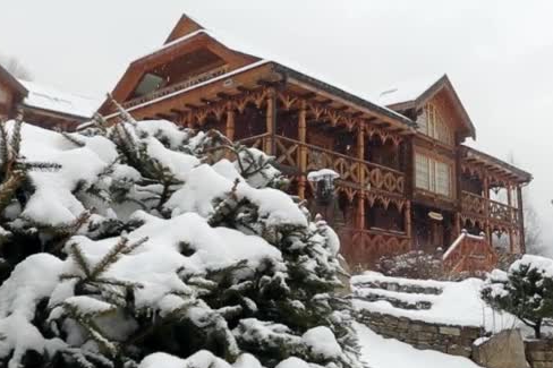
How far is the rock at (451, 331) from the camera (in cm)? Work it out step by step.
Edges: (439, 330), (460, 332)
Actual size ≈ 32.4 cm
Apparent size = √((460 - 439)² + (332 - 330)²) = 21 px
Focal length ≈ 610 px
Distance = focal length × actual size / apparent size = 610 × 32.4 / 21 = 941.1 cm
